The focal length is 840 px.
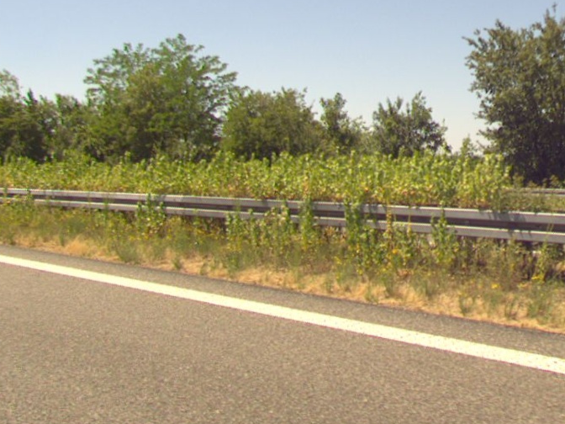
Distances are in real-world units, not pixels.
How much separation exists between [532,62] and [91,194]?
72.9 feet

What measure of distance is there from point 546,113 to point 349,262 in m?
26.2

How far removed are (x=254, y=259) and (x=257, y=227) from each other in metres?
1.18

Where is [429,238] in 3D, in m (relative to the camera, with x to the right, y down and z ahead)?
(1.98, 0.36, 11.24)

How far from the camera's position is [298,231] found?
439 inches

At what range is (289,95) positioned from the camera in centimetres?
5703

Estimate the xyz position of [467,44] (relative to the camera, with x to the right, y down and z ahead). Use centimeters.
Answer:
(808, -718, 3591)

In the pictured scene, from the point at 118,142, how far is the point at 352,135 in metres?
18.8

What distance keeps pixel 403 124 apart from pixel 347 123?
1041cm

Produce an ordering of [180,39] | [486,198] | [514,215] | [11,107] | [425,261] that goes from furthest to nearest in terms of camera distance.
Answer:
[11,107] > [180,39] > [425,261] > [486,198] > [514,215]

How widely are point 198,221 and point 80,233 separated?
8.24 ft

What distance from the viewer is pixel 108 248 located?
13.7m

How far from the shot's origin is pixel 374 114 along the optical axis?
146ft

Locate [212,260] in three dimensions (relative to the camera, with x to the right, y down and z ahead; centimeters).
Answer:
(-91, 62, 1189)

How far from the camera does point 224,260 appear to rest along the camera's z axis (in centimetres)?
1182

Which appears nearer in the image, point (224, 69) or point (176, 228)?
point (176, 228)

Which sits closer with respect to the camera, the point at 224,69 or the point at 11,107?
the point at 224,69

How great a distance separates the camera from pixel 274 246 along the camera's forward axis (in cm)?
1136

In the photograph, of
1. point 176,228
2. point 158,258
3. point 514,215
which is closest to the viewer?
point 514,215

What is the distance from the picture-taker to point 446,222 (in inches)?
372

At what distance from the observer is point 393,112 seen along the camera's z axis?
44176 mm

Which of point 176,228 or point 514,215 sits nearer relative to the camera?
point 514,215

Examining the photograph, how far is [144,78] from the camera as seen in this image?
59.4m
